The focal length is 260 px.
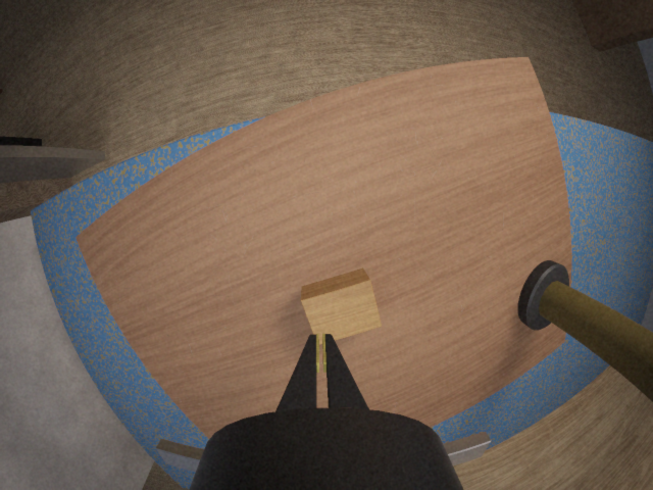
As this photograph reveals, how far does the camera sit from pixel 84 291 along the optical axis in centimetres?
21.5

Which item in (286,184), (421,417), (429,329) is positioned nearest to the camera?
(286,184)

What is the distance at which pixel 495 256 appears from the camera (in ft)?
0.770

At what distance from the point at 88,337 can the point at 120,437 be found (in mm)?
336

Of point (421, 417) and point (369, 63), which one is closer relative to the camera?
point (421, 417)

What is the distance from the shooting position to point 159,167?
0.639ft

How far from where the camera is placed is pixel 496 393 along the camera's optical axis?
0.954ft

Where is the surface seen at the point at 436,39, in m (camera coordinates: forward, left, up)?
(0.882, -0.517, 0.969)

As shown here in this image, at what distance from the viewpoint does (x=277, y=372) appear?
0.248 metres

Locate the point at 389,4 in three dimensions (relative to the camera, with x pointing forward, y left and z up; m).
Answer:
(0.830, -0.295, 1.130)

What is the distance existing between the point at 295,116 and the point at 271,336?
199mm

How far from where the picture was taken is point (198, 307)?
0.741 ft

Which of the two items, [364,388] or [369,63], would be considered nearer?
[364,388]

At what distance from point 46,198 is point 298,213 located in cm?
144.0

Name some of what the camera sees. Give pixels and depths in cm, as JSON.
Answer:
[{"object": "block", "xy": [341, 305], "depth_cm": 20.0}]

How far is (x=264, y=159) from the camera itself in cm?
20.1

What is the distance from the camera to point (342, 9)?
83.2 centimetres

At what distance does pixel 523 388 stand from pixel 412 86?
467mm
